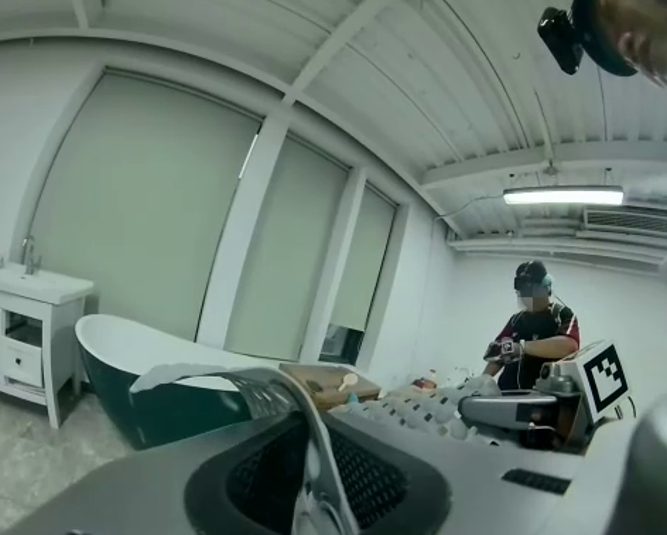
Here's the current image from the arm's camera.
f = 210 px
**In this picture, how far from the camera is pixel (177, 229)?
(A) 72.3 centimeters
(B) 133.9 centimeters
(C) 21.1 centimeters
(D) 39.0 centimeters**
(B)

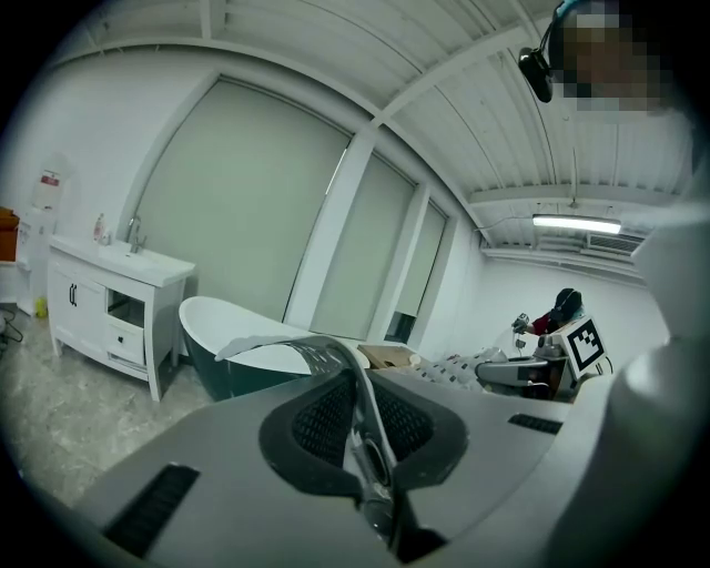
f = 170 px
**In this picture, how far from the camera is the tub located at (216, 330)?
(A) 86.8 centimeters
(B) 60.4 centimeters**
(A)

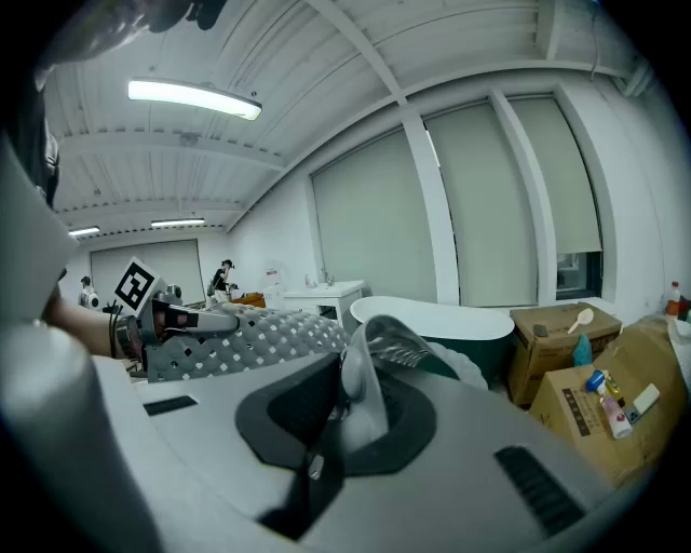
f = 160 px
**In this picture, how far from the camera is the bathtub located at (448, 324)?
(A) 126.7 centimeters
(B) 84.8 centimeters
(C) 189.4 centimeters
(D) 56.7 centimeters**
(A)

